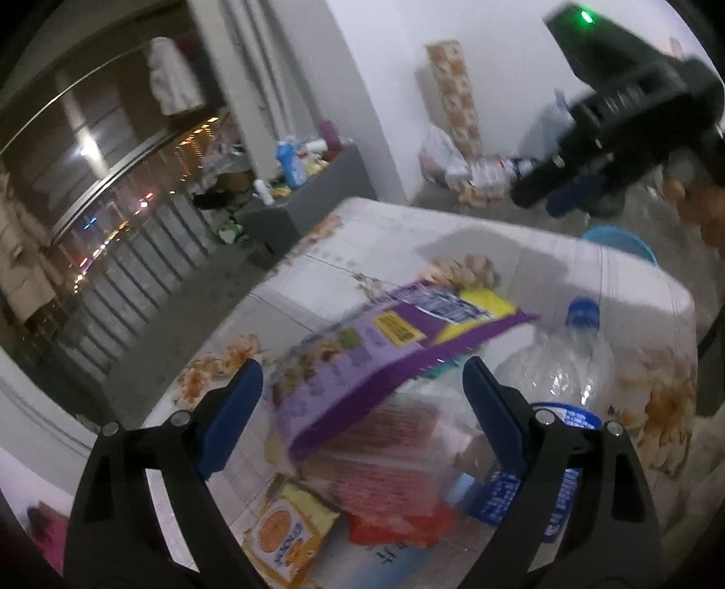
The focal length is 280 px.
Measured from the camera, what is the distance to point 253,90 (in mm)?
1006

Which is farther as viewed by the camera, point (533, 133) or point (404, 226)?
point (533, 133)

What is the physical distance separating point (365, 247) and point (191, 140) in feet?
7.113

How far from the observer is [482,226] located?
0.338 metres

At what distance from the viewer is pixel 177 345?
52.12 inches

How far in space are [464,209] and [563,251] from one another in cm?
104.3

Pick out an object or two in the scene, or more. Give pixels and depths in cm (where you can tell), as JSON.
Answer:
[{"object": "yellow packet", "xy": [290, 539]}, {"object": "grey cabinet", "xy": [313, 185], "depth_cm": 101.6}, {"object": "clear plastic bottle", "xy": [566, 367]}, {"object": "red wrapper", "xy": [389, 480], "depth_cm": 12.4}, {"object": "blue basket", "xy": [621, 239]}, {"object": "floral table", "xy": [408, 236], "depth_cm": 37.7}]

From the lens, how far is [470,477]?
0.127m

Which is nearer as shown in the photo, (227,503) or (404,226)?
(227,503)

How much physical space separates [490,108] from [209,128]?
81.04 inches

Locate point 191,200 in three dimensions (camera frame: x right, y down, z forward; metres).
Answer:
(-1.378, -0.699, 1.839)

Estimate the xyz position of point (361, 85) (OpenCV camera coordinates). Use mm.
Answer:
(-12, -944, 1049)

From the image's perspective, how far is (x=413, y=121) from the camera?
4.456 ft

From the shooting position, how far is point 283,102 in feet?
3.772

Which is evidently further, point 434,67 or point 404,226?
point 434,67

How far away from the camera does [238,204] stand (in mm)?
1468

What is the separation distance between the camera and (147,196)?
1.544 m

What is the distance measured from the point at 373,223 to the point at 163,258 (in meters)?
2.073
